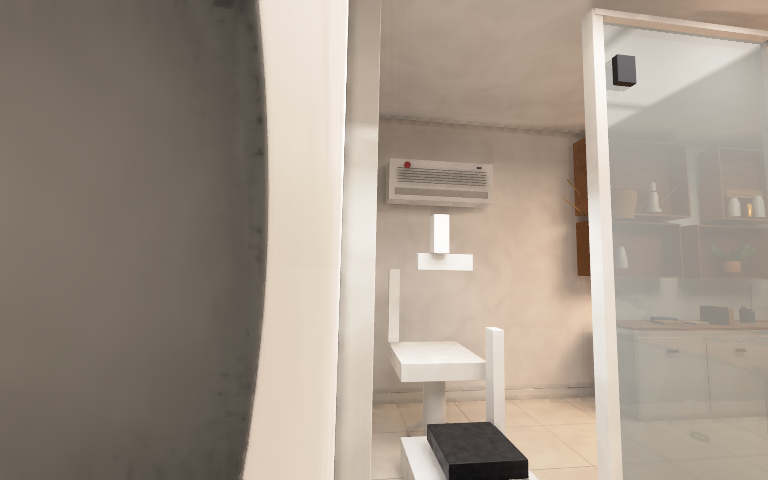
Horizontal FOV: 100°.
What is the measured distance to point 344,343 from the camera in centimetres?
136.9

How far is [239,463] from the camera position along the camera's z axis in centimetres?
22.1

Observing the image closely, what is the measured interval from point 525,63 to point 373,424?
3.257 metres

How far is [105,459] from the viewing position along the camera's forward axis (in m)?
0.092

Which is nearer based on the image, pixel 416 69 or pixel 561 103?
pixel 416 69

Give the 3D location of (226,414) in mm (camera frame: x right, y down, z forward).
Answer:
(-93, 103, 192)

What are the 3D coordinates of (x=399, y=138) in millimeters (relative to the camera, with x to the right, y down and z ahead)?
(170, -1112, 3573)

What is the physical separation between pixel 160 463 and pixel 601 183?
7.141ft

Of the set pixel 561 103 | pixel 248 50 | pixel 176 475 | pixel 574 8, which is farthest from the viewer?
pixel 561 103

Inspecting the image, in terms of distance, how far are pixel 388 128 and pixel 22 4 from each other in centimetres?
369.5

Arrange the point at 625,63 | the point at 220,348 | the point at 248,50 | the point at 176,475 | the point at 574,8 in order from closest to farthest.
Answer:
the point at 176,475 → the point at 220,348 → the point at 248,50 → the point at 625,63 → the point at 574,8

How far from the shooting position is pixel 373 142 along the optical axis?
1.461 m

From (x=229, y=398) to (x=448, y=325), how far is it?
11.336 ft

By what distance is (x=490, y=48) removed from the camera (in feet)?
7.962

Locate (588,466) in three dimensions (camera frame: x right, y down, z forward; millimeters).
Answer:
(1434, 1588, 2287)

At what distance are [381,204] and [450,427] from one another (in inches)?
84.59

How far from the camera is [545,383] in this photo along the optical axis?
354.5 centimetres

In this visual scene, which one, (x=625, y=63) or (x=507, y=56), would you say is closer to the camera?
(x=625, y=63)

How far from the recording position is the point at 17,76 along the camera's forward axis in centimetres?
6.4

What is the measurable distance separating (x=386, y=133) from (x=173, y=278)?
3630mm

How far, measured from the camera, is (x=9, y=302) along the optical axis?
6.4 cm

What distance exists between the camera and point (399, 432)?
8.897 feet

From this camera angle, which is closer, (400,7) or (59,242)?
(59,242)
